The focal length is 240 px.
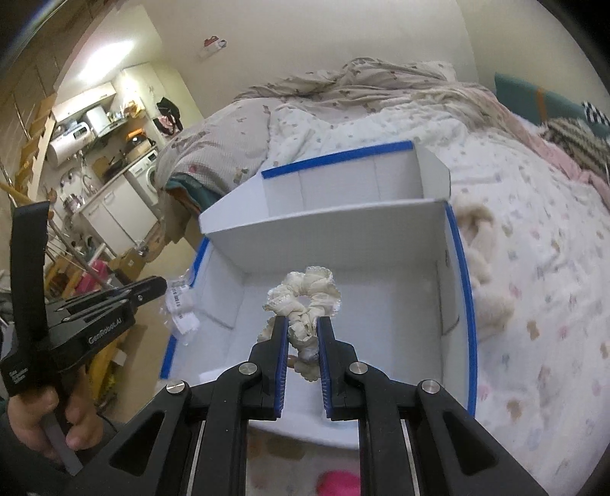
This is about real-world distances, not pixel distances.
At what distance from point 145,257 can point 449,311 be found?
2.553 meters

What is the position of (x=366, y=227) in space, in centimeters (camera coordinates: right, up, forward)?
(7.6, 4.5, 27.1)

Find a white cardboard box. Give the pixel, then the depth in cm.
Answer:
(343, 217), 26.4 cm

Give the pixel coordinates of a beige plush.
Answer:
[480, 267]

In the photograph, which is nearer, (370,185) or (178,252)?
(370,185)

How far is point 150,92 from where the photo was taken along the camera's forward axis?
80.90 inches

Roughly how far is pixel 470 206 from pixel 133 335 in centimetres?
184.9

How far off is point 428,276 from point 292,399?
25.2cm

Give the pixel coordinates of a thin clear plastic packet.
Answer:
[178, 304]

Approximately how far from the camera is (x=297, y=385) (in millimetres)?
290

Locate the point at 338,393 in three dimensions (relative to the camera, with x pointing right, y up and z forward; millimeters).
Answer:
(12, -42, 68)

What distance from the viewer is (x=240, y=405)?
61mm

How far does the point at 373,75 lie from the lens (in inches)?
37.55

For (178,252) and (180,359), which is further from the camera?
(178,252)

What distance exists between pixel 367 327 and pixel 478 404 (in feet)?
0.625

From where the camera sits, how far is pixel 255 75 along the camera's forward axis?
1.206 m

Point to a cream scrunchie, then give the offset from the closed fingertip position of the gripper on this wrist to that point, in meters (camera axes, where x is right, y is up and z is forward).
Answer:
[305,297], offset (0.001, 0.017, 0.013)

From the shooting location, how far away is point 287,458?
225 mm

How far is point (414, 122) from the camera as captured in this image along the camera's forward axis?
0.680 meters

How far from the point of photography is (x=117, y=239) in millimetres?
1928

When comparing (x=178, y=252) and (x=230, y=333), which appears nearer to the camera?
(x=230, y=333)
